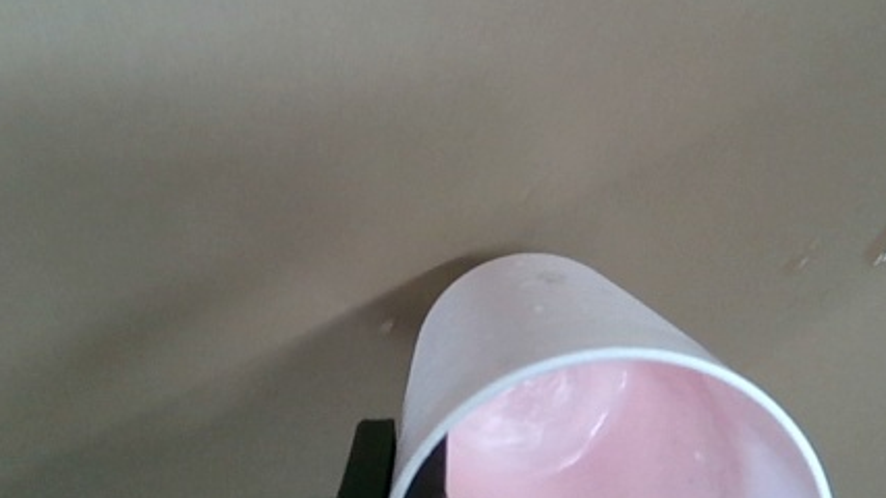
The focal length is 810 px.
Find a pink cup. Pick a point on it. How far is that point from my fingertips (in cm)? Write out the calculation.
Where the fingertips would meet: at (400, 470), depth ≈ 16.4 cm
Pink cup: at (584, 416), depth ≈ 21.9 cm
Forward = object depth − fingertip depth = 21.9 − 16.4 = 5.5 cm
Right of the fingertips ≈ 4.7 cm
Down from the fingertips ≈ 0.6 cm
Straight-line distance = √(forward² + right² + down²) = √(5.5² + 4.7² + 0.6²) = 7.3 cm
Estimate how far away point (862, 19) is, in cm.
25.1
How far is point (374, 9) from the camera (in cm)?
19.6
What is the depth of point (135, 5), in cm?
17.7
